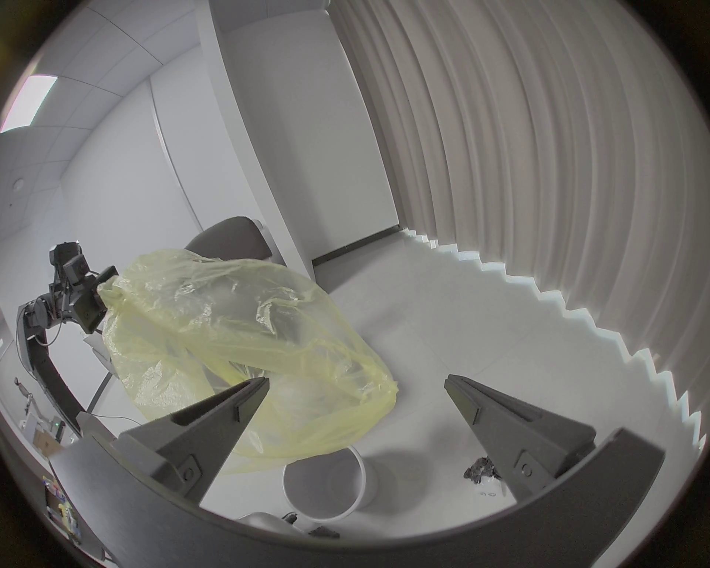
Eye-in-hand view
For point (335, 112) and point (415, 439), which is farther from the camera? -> Point (335, 112)
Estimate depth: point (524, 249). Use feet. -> About 2.7 ft
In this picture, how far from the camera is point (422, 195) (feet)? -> About 4.9 ft
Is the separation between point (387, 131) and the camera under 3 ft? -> No
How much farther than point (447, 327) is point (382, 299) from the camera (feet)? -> About 1.2 ft
